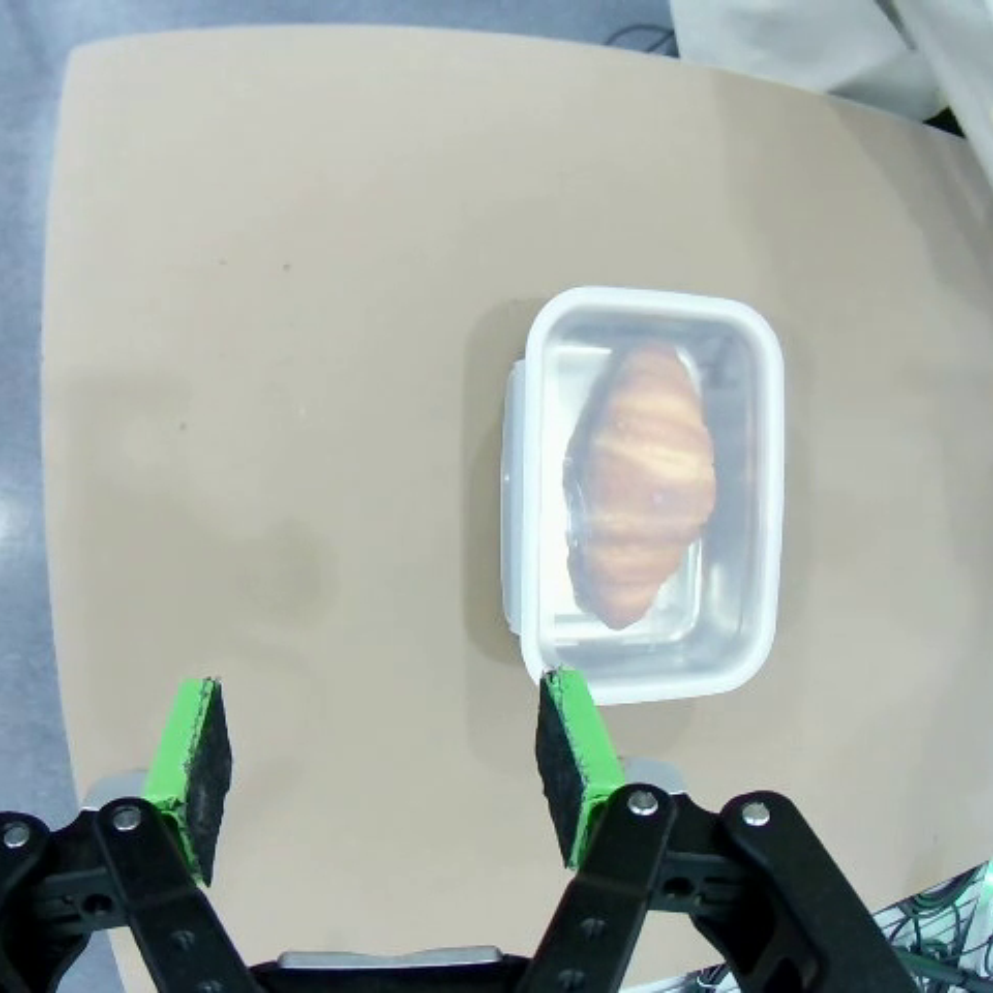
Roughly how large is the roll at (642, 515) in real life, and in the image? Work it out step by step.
True span ≈ 13.6 cm
Edge pixels: (630, 349), (649, 609)
Apparent span = √((649 - 630)² + (609 - 349)²) = 261 px
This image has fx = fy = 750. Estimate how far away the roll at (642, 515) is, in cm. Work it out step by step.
Depth = focal length × true span / apparent span = 750 × 13.6 / 261 = 39.1 cm
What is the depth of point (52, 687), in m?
1.188
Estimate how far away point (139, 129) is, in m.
0.344
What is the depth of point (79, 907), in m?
0.090
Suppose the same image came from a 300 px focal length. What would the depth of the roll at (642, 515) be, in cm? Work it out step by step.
Depth = focal length × true span / apparent span = 300 × 13.6 / 261 = 15.6 cm
